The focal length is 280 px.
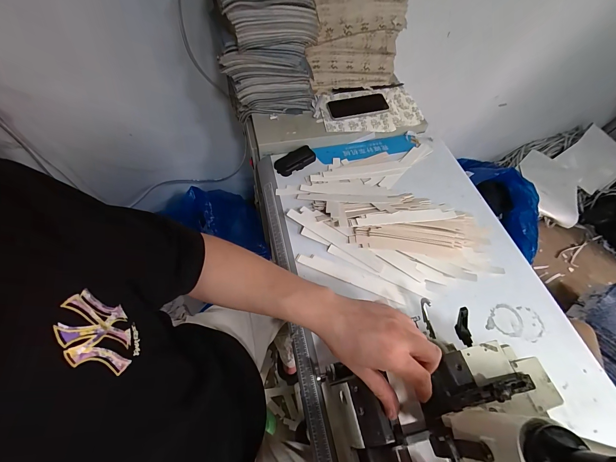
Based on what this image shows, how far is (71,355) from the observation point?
190mm

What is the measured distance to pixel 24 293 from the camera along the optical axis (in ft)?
0.922

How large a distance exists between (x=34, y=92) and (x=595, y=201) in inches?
98.54

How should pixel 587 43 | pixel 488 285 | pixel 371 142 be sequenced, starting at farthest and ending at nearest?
pixel 587 43 > pixel 371 142 > pixel 488 285

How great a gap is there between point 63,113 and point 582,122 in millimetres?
2370

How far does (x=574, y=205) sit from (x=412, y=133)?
1.341 m

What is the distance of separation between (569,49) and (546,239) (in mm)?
860

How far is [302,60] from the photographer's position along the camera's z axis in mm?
642

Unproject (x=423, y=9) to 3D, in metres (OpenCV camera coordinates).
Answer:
(0.341, -0.655, 0.816)

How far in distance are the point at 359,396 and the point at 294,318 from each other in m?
0.129

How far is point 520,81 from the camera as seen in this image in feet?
3.891

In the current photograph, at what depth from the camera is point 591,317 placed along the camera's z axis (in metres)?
1.044

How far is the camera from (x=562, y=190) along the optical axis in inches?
57.87

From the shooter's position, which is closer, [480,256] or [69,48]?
[480,256]

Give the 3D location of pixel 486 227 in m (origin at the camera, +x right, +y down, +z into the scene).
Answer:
(0.406, -0.007, 0.627)

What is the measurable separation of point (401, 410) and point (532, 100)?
1.554 m

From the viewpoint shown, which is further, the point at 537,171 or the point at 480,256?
the point at 537,171

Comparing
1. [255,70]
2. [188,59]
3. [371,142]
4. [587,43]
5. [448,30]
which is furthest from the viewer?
[587,43]

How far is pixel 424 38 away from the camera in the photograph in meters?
0.958

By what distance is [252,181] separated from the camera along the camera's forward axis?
1281 mm

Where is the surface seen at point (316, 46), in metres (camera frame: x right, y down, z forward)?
(0.020, -0.456, 0.680)

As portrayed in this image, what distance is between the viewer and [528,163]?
1.482 metres

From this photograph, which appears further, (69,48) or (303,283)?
(69,48)
